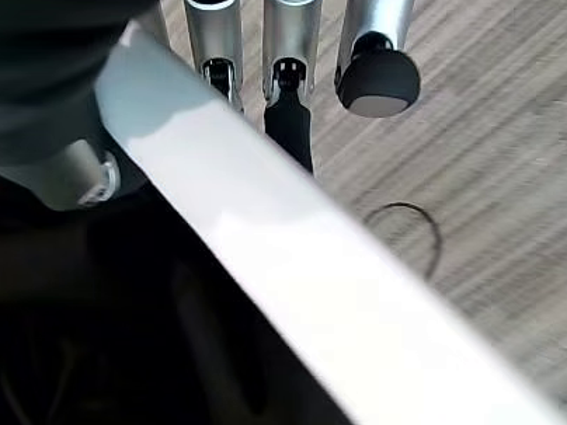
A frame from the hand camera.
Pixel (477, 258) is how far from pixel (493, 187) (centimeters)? 10.5
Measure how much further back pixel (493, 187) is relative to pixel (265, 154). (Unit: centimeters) 58.5
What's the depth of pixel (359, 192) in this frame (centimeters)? 78.2
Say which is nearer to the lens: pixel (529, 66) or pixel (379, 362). pixel (379, 362)
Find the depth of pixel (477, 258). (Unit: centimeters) 65.9
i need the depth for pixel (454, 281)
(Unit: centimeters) 67.0
